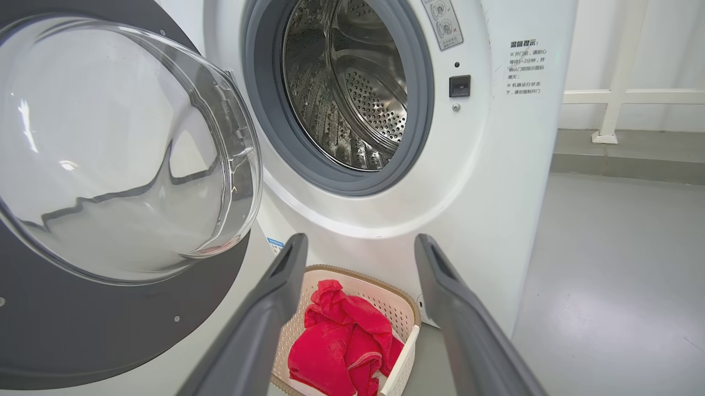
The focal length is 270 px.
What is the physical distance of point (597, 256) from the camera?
0.678 meters

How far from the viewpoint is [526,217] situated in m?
0.332

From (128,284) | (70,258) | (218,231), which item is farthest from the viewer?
(218,231)

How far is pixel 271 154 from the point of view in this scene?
58.0 cm

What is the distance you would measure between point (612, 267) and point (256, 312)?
0.886 meters

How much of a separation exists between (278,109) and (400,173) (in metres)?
0.310

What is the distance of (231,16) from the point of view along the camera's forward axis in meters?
0.428

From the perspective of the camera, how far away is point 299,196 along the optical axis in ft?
1.986

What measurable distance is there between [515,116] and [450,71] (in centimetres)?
9.1

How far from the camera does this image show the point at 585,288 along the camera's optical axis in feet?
2.008

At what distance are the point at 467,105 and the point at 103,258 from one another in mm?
434

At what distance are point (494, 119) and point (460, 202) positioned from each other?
0.116 meters

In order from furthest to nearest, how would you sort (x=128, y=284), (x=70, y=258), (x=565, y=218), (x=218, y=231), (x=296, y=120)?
(x=565, y=218), (x=296, y=120), (x=218, y=231), (x=128, y=284), (x=70, y=258)

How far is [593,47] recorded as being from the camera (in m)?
0.920

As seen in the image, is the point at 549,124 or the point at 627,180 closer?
the point at 549,124

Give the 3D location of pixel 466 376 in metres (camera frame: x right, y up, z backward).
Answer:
(0.027, -0.037, -0.062)

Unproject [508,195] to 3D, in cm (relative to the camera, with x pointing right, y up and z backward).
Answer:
(19.2, 2.9, -33.0)

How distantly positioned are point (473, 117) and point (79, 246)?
441 millimetres

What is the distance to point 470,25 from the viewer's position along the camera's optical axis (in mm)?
274

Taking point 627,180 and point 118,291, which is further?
point 627,180

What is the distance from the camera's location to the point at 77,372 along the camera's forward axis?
25.4 cm

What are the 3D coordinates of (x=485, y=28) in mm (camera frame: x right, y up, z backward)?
(132, 189, -262)
